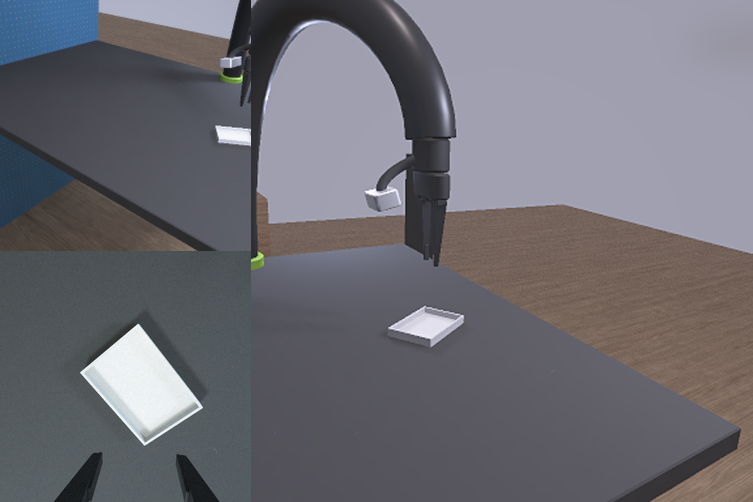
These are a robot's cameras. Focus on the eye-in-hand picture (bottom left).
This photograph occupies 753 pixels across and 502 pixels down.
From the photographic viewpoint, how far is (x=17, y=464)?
0.805 feet

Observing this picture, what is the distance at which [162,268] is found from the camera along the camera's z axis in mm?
163

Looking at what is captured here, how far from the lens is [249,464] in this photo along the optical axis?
201mm

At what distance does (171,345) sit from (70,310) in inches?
4.00

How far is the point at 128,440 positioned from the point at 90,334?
0.122 metres

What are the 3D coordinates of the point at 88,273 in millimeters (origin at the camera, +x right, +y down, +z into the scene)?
(-33, -92, 174)

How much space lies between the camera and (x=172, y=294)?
0.168m

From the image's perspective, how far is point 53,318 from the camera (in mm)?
190

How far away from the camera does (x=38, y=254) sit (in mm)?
176

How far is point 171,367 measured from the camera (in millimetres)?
173

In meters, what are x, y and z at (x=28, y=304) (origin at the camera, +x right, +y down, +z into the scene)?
(-0.092, -0.069, 0.189)

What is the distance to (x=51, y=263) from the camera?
17.7 cm

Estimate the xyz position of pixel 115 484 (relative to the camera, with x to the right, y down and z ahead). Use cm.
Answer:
(-1.1, 13.1, 23.3)

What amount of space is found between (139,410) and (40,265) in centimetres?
16.5

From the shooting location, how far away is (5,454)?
24.4 cm

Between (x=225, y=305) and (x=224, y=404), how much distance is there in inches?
3.75
